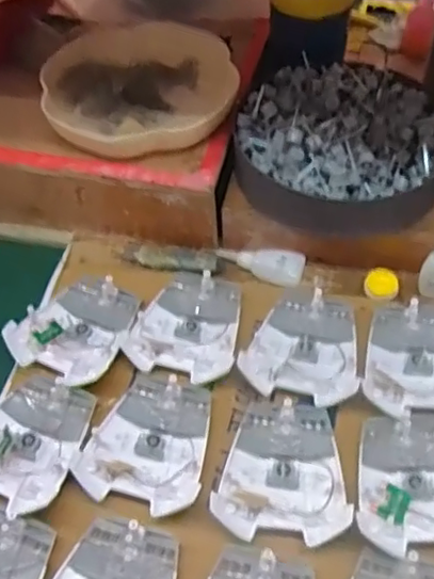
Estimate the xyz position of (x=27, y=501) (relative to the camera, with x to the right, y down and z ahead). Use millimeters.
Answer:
(-142, 158, 486)

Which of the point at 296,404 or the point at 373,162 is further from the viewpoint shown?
the point at 373,162

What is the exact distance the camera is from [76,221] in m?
0.66

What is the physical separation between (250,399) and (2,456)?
0.20 metres

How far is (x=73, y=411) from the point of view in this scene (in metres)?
0.54

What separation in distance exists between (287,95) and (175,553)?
1.433ft

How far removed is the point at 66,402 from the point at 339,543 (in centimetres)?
24.7

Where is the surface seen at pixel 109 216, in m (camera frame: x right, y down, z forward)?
(-0.109, -0.073, 0.647)

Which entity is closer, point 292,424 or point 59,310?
point 292,424

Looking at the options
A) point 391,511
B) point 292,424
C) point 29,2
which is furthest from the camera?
point 29,2

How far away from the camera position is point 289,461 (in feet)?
1.66

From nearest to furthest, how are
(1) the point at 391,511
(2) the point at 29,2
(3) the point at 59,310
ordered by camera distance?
(1) the point at 391,511
(3) the point at 59,310
(2) the point at 29,2

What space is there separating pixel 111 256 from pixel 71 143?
11.9 cm

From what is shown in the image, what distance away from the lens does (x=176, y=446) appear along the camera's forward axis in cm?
52.1

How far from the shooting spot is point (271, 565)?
0.45 metres

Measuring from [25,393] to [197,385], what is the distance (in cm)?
14.7

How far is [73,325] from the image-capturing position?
1.934 feet

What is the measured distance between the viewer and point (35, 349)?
0.58 m

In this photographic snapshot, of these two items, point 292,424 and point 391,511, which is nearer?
point 391,511

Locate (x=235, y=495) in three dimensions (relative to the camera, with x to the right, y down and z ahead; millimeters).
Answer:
(14, 155, 485)

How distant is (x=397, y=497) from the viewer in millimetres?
476

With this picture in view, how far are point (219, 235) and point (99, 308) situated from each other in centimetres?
14.2

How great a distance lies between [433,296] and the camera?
60.1 cm
